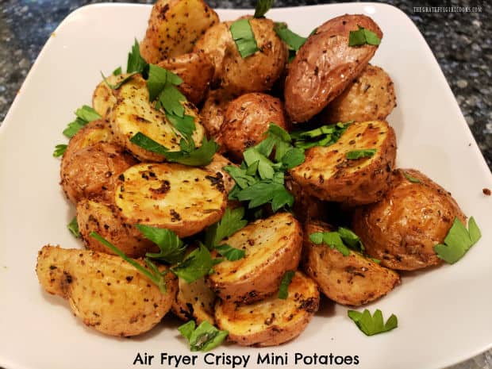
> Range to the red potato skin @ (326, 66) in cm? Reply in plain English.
Its depth is about 31.1 cm.
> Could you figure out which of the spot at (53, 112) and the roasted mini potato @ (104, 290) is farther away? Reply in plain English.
the spot at (53, 112)
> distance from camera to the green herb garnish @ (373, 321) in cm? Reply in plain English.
About 28.9 cm from the camera.
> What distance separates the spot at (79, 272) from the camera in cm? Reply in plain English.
Maybe 28.3 cm.
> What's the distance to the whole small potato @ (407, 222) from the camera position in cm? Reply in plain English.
The depth is 29.6 cm.
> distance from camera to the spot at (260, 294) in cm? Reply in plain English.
Depth: 28.9 cm.
